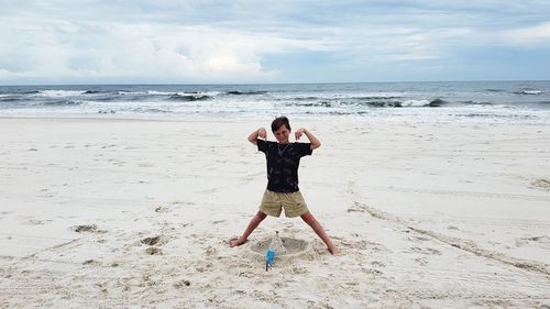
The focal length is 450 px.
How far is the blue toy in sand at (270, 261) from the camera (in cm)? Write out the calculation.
Edges: (272, 248), (266, 271)
Actual span ≈ 20.3 cm
Apparent span = √((272 − 266)² + (271 − 248)²) = 24 px
Depth = focal length × actual span / apparent span = 450 × 20.3 / 24 = 380.6 cm
